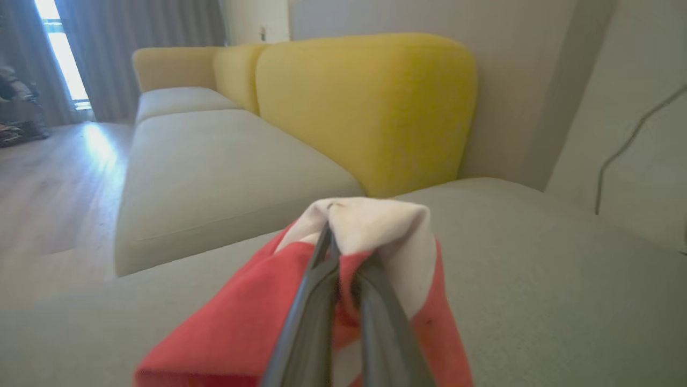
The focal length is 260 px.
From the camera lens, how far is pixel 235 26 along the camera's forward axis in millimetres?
2523

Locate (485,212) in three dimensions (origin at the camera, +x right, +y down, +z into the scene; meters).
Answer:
(0.264, 0.014, 0.482)

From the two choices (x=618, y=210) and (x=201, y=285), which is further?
(x=618, y=210)

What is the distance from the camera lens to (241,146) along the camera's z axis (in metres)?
0.828

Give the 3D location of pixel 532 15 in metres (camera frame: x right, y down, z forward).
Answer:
(0.439, -0.442, 0.583)

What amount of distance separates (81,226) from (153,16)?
9.077 feet

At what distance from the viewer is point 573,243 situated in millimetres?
406

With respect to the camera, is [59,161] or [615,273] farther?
[59,161]

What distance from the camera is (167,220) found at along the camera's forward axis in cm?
50.0

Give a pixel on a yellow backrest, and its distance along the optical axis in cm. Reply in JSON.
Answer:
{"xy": [370, 108], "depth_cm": 67.1}

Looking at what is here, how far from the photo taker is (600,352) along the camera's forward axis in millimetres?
253

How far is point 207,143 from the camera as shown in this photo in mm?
858

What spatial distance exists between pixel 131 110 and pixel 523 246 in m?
3.791

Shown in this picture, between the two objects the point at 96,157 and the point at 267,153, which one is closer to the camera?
the point at 267,153

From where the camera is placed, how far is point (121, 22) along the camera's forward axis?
252.2 cm

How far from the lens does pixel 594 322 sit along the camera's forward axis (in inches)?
11.12

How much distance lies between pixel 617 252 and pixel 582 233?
5.7 centimetres

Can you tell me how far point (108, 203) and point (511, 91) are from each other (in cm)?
171.4
